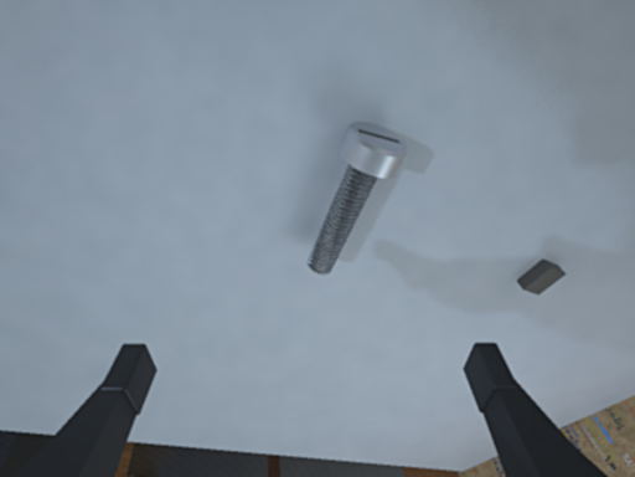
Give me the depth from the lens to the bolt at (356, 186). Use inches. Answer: The bolt at (356, 186) has a depth from the camera of 8.1 inches.
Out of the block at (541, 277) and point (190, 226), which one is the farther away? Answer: Looking at the block at (541, 277) and point (190, 226), the one further back is the block at (541, 277).
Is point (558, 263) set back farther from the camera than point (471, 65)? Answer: yes
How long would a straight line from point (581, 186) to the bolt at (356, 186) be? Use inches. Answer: A string stretched from point (581, 186) to the bolt at (356, 186) would measure 7.4 inches.
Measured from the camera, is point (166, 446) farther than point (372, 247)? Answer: yes
